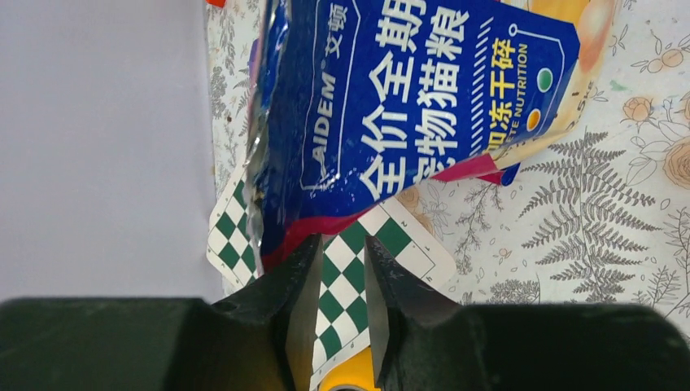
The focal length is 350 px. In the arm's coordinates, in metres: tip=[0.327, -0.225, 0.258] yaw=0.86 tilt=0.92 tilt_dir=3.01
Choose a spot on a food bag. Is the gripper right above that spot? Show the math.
Food bag: pixel (415, 90)
Where the gripper would land: (487, 190)
Gap right in the image: about 0.018 m, after correcting for the viewing angle (in raw pixels, the point is left of the landing spot)
Gap up in the image: about 0.065 m
Image right, in the arm's axes = (cos(yaw), sin(yaw)) = (cos(0.86), sin(0.86)) = (0.652, 0.758)
Image up, in the arm's axes = (-sin(yaw), cos(yaw)) = (-0.758, 0.652)
Move = gap right * image right + gap up * image up = 0.018 * (0.652, 0.758) + 0.065 * (-0.758, 0.652) = (-0.038, 0.056) m
Target = tip + move = (0.327, -0.225) + (-0.038, 0.056) = (0.289, -0.169) m
Distance to move = sqrt((-0.038)^2 + 0.056^2) = 0.068 m
Lined up (within 0.02 m)? 0.068 >= 0.02, so no
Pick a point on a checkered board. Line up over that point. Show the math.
Checkered board: pixel (389, 223)
Where the gripper would land: (487, 190)
Gap right in the image: about -0.108 m
Gap up in the image: about -0.046 m
Image right, in the arm's axes = (cos(yaw), sin(yaw)) = (cos(0.86), sin(0.86)) = (0.652, 0.758)
Image up, in the arm's axes = (-sin(yaw), cos(yaw)) = (-0.758, 0.652)
Move = gap right * image right + gap up * image up = -0.108 * (0.652, 0.758) + (-0.046) * (-0.758, 0.652) = (-0.036, -0.112) m
Target = tip + move = (0.327, -0.225) + (-0.036, -0.112) = (0.291, -0.337) m
Distance to move = sqrt((-0.036)^2 + (-0.112)^2) = 0.118 m
Lined up before the move (within 0.02 m)? 0.118 >= 0.02, so no
